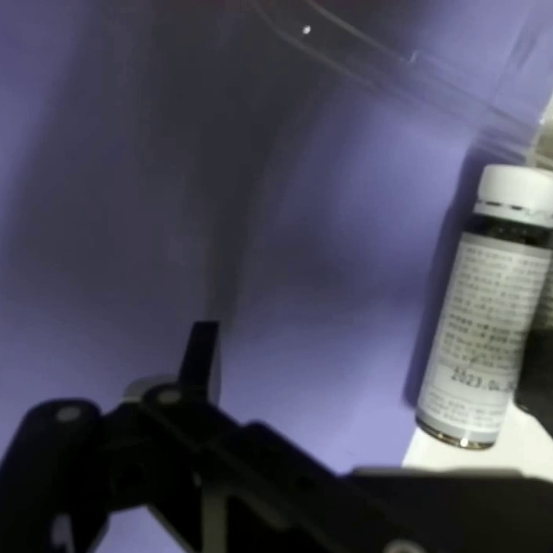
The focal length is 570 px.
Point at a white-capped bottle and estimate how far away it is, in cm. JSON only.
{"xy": [485, 327], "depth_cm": 15.9}
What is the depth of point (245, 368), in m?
0.173
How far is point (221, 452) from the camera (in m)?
0.091
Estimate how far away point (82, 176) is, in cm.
15.9
